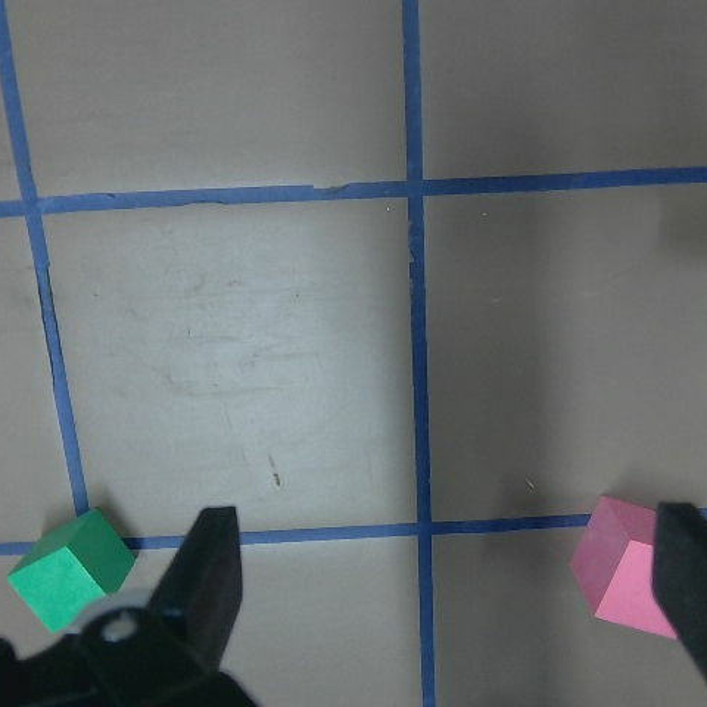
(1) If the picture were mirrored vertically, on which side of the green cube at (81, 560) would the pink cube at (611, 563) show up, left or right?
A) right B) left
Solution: A
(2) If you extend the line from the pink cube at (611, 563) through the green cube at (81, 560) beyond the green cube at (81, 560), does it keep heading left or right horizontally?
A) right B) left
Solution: B
